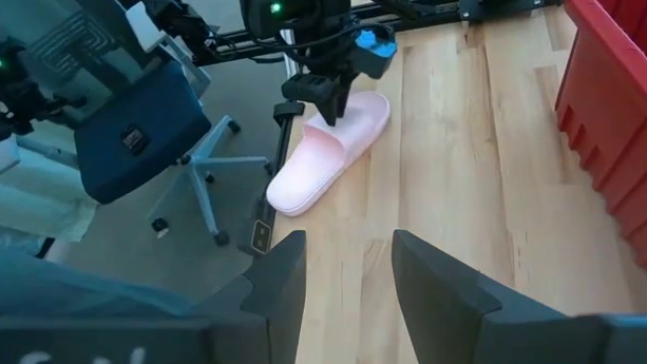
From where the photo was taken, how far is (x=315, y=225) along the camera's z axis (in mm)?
527

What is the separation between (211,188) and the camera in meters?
1.670

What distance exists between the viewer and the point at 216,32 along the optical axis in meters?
0.777

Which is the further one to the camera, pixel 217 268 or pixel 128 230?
pixel 128 230

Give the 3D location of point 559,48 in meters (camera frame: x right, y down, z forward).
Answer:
(0.372, -0.211, 0.532)

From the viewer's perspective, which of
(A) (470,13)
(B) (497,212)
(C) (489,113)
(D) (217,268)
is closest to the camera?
(B) (497,212)

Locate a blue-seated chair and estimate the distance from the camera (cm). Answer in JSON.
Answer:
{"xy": [150, 123], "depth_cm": 118.8}

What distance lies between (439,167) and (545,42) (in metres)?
0.276

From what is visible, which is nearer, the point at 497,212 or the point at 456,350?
the point at 456,350

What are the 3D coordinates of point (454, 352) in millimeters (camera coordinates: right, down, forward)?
(26, 34, 68)

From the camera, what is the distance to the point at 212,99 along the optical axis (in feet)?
6.618

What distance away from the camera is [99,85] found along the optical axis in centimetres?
130.3

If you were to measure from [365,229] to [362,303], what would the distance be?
0.103 meters

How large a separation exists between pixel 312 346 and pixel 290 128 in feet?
1.213

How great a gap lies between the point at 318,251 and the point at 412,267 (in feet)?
1.400

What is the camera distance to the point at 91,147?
1.232m

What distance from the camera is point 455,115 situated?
0.536 metres

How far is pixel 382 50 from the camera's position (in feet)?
1.372
